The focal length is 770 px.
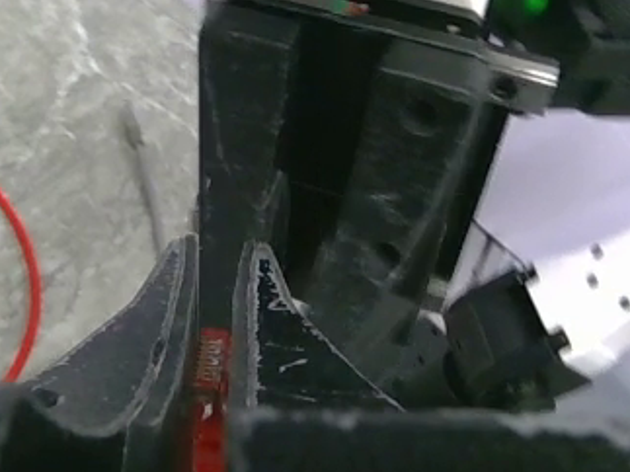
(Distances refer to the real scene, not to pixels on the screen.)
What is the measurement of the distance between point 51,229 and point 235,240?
0.353m

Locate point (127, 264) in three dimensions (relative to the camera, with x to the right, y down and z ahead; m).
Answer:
(-0.127, 0.019, 0.515)

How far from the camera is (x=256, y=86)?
16.1 cm

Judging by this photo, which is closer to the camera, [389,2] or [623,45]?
[389,2]

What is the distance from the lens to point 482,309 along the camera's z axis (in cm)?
49.8

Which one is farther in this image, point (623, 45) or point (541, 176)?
point (541, 176)

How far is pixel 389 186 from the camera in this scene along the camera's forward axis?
0.165m

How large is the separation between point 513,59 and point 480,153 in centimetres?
2.2

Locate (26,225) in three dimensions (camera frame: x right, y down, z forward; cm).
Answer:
(-18.7, -0.7, 48.4)

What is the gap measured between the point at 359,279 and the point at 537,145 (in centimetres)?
62.2

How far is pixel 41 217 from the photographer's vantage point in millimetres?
495

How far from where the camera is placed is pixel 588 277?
471 millimetres

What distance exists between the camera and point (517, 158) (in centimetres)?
76.8

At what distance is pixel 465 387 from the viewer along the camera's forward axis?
0.518 metres

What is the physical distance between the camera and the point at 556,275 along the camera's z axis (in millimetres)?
478

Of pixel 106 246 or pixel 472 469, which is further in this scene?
pixel 106 246

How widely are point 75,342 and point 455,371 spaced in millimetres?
249

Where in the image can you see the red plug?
(205, 369)
